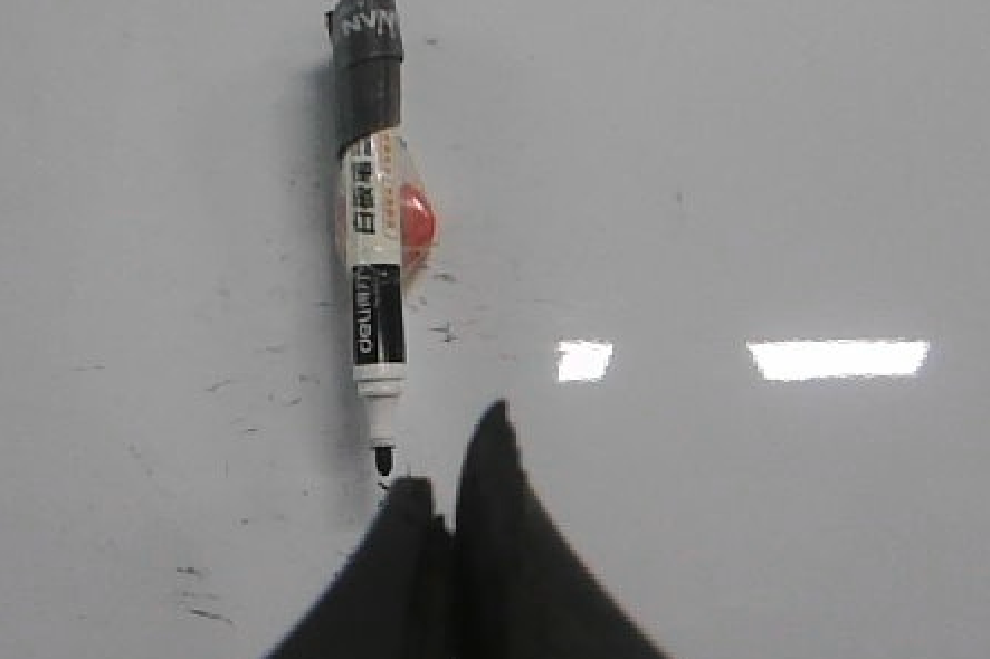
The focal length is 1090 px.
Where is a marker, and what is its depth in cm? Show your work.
Position in the image: (369, 244)
Edge pixels: (338, 233), (403, 229)
Apparent span = √((403 - 338)² + (233 - 229)²) = 65 px
Actual span ≈ 1.9 cm
Distance from the camera = focal length · actual span / apparent span = 1090 · 1.9 / 65 = 31.9 cm
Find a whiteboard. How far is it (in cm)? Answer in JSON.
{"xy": [865, 86], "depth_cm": 33.9}
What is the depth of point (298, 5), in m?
0.345
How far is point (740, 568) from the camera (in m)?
0.319
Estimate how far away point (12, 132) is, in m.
0.341
